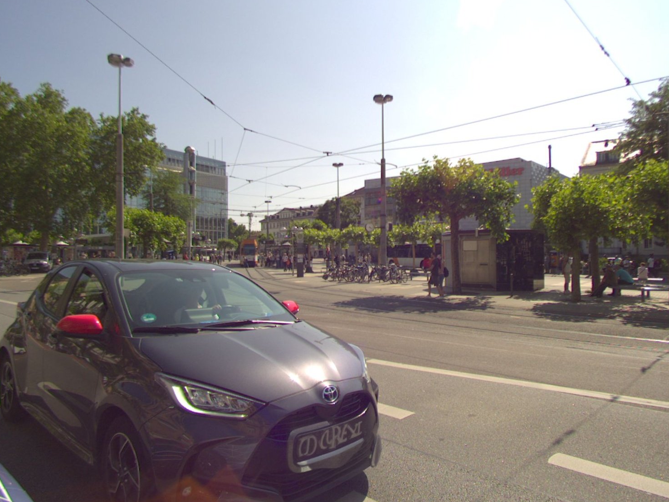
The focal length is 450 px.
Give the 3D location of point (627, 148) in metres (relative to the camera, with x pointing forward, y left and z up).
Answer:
(33.76, -22.48, 7.62)

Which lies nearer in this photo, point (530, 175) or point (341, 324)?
point (341, 324)

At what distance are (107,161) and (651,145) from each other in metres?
50.7

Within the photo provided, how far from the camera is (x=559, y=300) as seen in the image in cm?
1834

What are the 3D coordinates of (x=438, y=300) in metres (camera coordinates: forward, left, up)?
(17.45, -4.06, -1.86)

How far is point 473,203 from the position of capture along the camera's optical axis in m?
17.5

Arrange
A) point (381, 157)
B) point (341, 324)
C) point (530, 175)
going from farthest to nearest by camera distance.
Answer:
point (530, 175), point (381, 157), point (341, 324)

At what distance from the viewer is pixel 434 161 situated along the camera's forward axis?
18669 mm

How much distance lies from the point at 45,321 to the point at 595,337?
46.0 feet

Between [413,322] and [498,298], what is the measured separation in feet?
24.7

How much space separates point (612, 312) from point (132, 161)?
4499 centimetres

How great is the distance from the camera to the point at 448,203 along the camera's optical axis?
59.2 ft

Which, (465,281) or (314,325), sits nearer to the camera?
(314,325)

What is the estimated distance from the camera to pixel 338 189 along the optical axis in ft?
177

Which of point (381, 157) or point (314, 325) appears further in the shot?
point (381, 157)

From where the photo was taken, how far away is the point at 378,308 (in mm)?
16611

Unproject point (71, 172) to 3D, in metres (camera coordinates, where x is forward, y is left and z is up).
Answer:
(44.86, 25.48, 7.43)

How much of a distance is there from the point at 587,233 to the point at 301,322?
10957 mm

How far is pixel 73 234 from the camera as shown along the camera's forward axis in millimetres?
49635

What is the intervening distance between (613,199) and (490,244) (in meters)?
5.13

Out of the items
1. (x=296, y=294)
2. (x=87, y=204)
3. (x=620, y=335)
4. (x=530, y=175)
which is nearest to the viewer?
(x=620, y=335)

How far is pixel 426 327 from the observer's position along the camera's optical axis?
12079 mm

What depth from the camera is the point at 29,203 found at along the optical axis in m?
39.2
